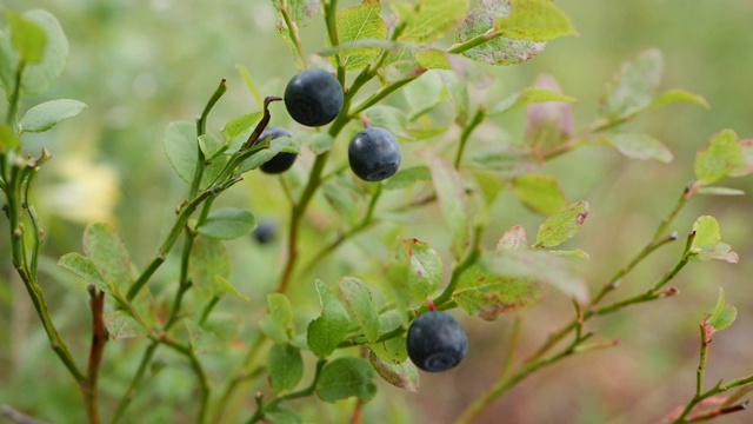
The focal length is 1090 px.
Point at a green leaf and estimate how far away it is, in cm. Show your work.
Pixel: (535, 270)
Edges: (484, 254), (587, 286)
Span in the image = √((587 − 484)² + (286 − 254)²) = 108 px
True span ≈ 1.2 cm
Depth = focal length × true span ÷ span in the image = 1090 × 1.2 ÷ 108 = 12.1 cm
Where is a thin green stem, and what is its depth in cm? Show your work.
Pixel: (177, 233)
Edges: (127, 298), (237, 177)
Span in the image = √((237 − 127)² + (298 − 177)²) = 164 px
True span ≈ 2.3 cm
Depth = focal length × true span ÷ span in the image = 1090 × 2.3 ÷ 164 = 15.3 cm
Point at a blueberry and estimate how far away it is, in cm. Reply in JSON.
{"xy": [437, 342], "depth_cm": 13.8}
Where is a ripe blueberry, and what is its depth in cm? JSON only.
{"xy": [314, 98], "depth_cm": 14.3}
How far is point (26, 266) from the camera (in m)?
0.153
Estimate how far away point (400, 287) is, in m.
0.136
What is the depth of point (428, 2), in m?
0.138
